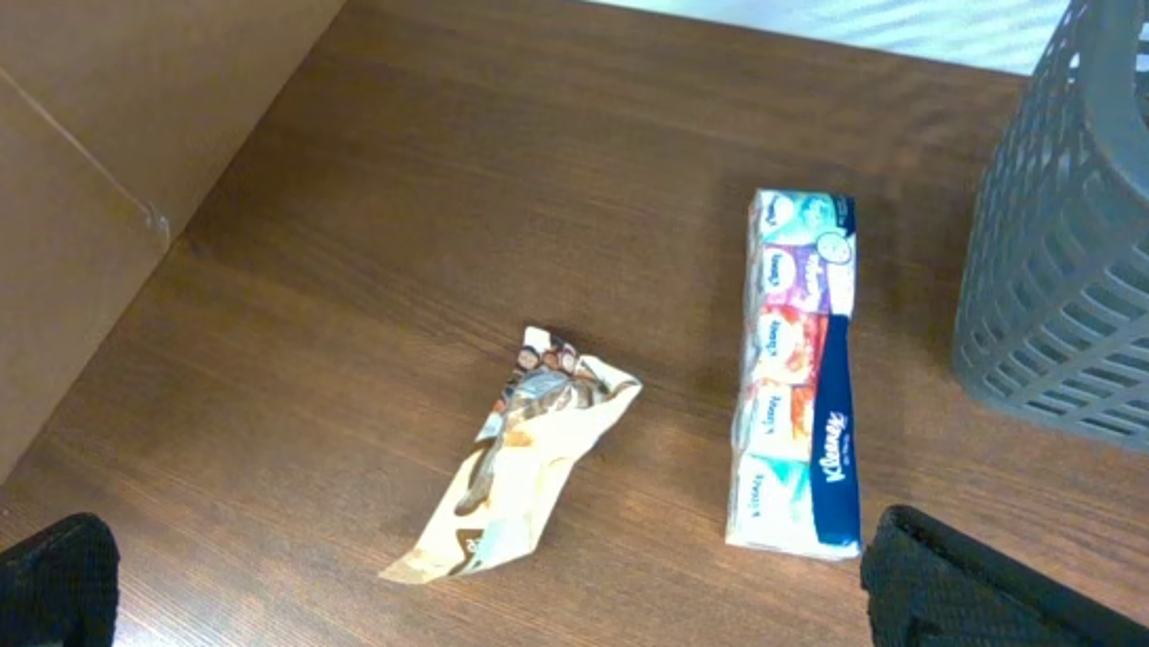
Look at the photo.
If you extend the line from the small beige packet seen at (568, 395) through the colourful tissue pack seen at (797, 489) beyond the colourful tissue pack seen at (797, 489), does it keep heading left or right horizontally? right
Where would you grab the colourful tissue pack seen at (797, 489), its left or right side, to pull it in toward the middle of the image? left
